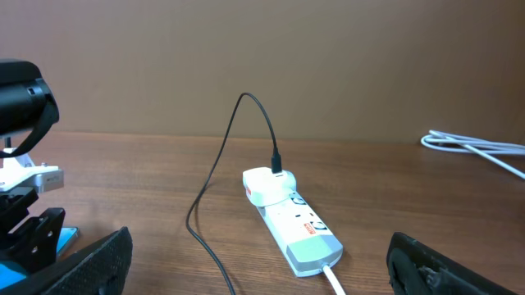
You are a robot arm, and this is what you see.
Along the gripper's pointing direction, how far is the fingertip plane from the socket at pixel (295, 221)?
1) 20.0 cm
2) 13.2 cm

1) 20.0 cm

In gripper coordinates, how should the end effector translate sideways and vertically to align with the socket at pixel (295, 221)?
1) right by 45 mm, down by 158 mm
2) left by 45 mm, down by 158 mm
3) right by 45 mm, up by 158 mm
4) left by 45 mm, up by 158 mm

1) right by 45 mm, down by 158 mm

